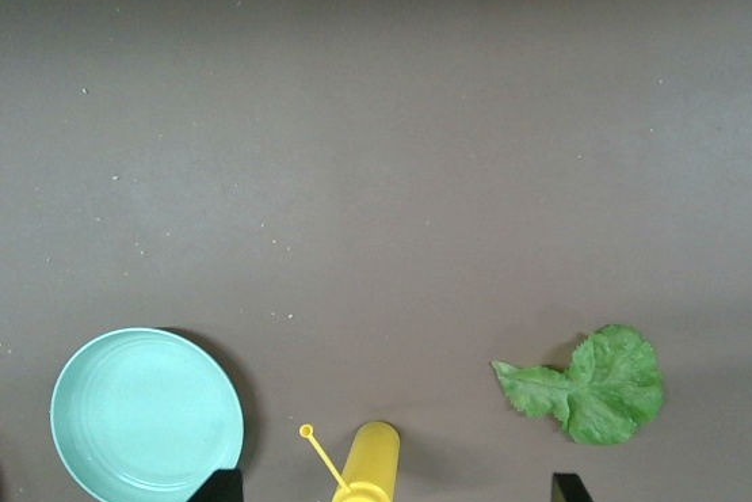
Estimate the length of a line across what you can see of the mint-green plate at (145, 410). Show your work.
Physical span: about 19.3 cm
Edges: (70, 473), (216, 362)
Span in pixels = sqrt((216 - 70)^2 + (473 - 362)^2) = 183 px
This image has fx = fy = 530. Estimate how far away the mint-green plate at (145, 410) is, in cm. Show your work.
Depth = focal length * physical span / span in pixels = 530 * 19.3 / 183 = 55.9 cm
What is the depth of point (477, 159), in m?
0.510
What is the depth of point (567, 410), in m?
0.530
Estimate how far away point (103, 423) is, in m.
0.550
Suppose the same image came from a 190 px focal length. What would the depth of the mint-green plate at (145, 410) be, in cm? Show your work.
Depth = focal length * physical span / span in pixels = 190 * 19.3 / 183 = 20.0 cm
